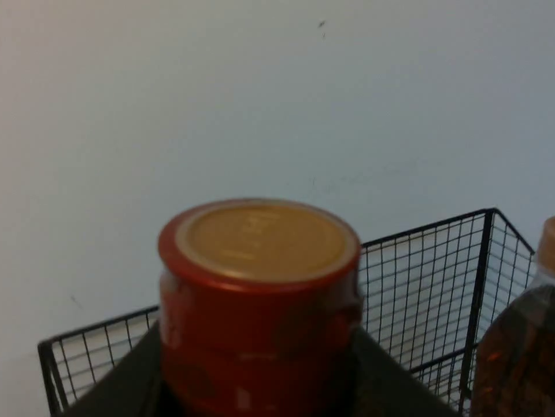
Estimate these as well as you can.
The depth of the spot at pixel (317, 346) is 7.8 cm.
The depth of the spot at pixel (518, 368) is 30.5 cm.
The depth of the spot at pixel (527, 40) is 47.5 cm.
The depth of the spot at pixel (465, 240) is 50.7 cm.
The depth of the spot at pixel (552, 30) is 48.7 cm.
